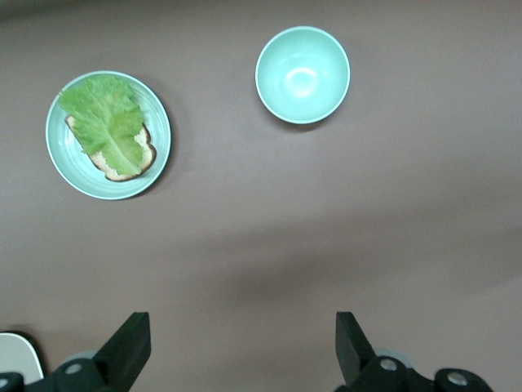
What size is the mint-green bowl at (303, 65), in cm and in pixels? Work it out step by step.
Real size ≈ 13.3 cm
Opposite edges: (302, 26), (302, 123)
Size in the image = 123 - 26 = 97 px
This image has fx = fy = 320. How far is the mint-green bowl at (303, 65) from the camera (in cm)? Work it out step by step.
Depth = focal length * real size / size in the image = 320 * 13.3 / 97 = 43.9 cm
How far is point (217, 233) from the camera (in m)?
0.530
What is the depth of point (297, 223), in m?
0.524
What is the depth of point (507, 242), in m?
0.517
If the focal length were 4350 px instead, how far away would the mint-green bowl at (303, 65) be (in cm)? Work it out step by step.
Depth = focal length * real size / size in the image = 4350 * 13.3 / 97 = 596.4 cm
